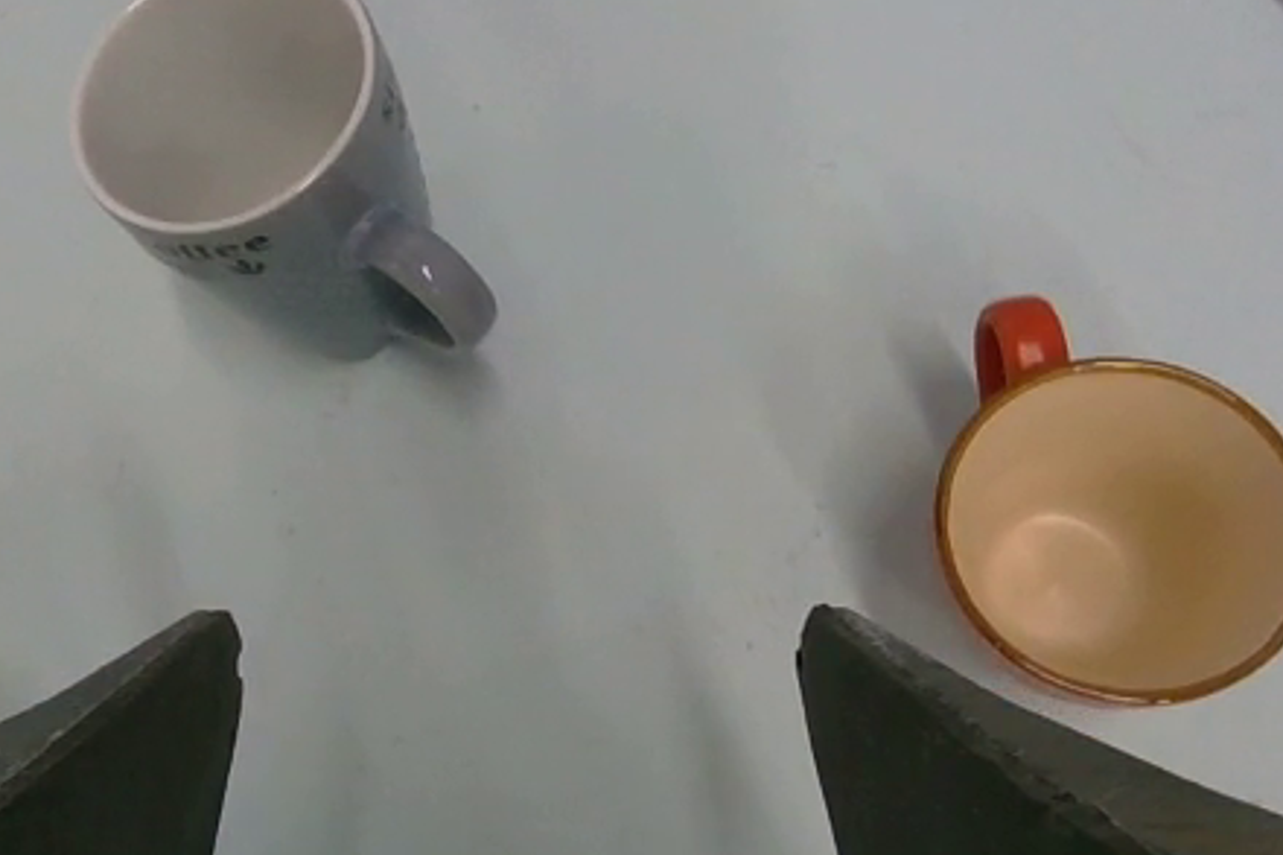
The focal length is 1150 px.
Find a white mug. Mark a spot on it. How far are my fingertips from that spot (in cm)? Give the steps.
Where the fingertips would meet: at (517, 639), depth ≈ 14.9 cm
White mug: at (243, 138), depth ≈ 26.5 cm
Forward = object depth - fingertip depth = 26.5 - 14.9 = 11.6 cm
Right of the fingertips ≈ -6.5 cm
Down from the fingertips ≈ -10.3 cm
Distance = √(forward² + right² + down²) = √(11.6² + (-6.5)² + (-10.3)²) = 16.8 cm
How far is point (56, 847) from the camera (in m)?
0.094
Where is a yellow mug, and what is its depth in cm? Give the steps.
Pixel: (1126, 515)
Edge pixels: (1042, 675), (1187, 373)
Apparent size = √((1187 - 1042)² + (675 - 373)²) = 335 px
True size ≈ 6.6 cm
Distance from the camera = focal length · true size / apparent size = 1150 · 6.6 / 335 = 22.7 cm
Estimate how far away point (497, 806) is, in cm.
26.2
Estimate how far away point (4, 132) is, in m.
0.350
